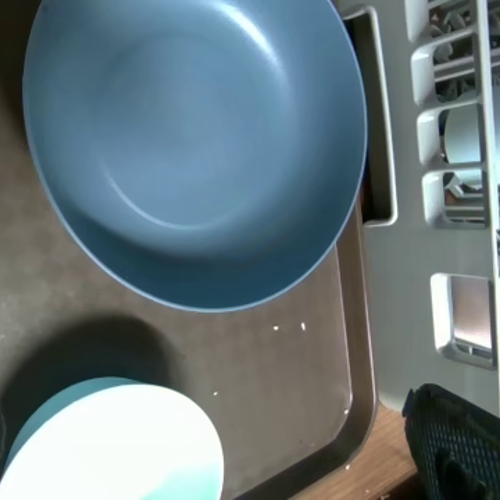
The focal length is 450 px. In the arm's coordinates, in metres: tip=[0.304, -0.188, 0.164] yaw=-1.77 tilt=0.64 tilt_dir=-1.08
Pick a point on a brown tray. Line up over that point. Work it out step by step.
Brown tray: at (4, 317)
Going straight down, the gripper lands at: (41, 293)
Gap right in the image: about -0.018 m
Gap up in the image: about -0.012 m
Image right, in the arm's axes = (cos(yaw), sin(yaw)) = (cos(-1.77), sin(-1.77)) = (-0.198, -0.980)
Image up, in the arm's axes = (-sin(yaw), cos(yaw)) = (0.980, -0.198)
Move = gap right * image right + gap up * image up = -0.018 * (-0.198, -0.980) + (-0.012) * (0.980, -0.198) = (-0.008, 0.020) m
Target = tip + move = (0.304, -0.188) + (-0.008, 0.020) = (0.296, -0.168) m
Distance to move = sqrt((-0.008)^2 + 0.020^2) = 0.022 m
Lined up already (within 0.02 m)? 0.022 >= 0.02, so no
